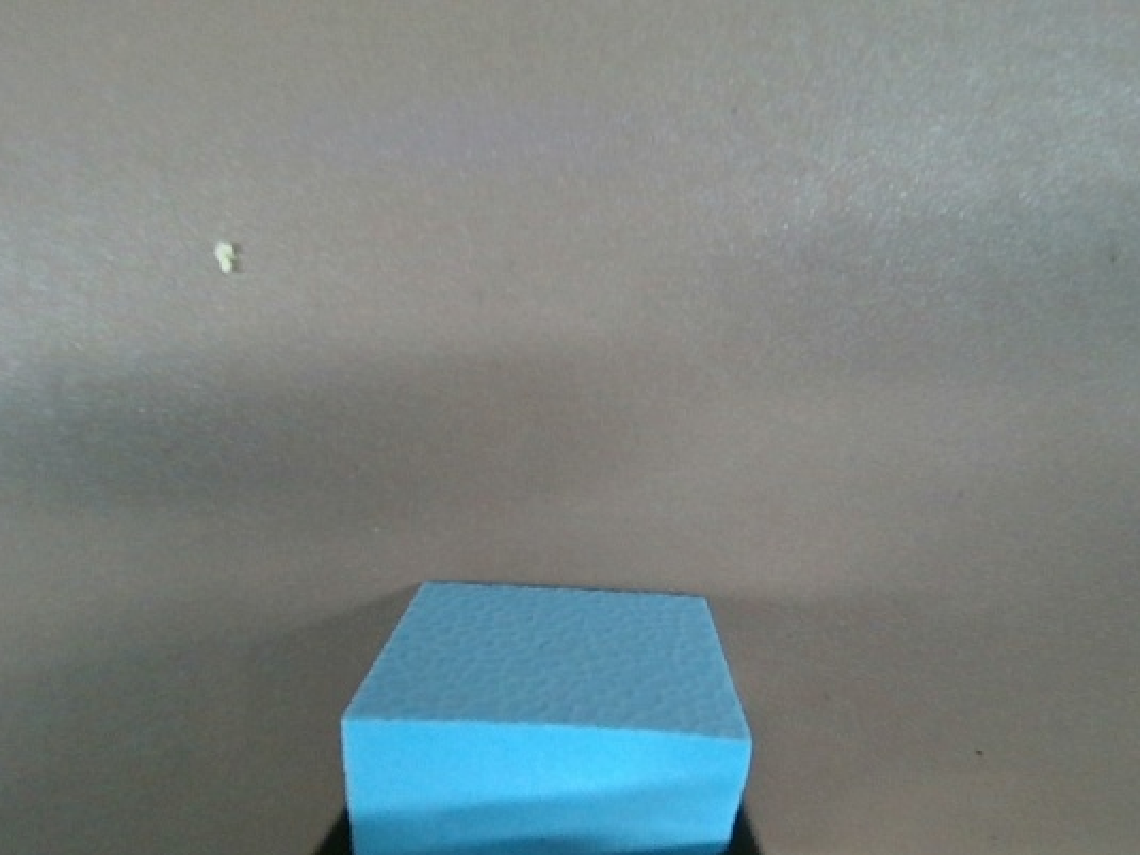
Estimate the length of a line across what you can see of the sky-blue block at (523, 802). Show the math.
Real size ≈ 5.9 cm
Edge pixels: (348, 802), (738, 802)
Size in the image = 738 - 348 = 390 px
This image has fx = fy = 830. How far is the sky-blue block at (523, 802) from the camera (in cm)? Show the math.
Depth = focal length * real size / size in the image = 830 * 5.9 / 390 = 12.6 cm
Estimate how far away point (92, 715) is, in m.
0.183
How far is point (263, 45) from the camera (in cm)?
14.9
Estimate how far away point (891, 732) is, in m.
0.186
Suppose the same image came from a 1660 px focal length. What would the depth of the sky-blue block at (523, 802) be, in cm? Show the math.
Depth = focal length * real size / size in the image = 1660 * 5.9 / 390 = 25.1 cm
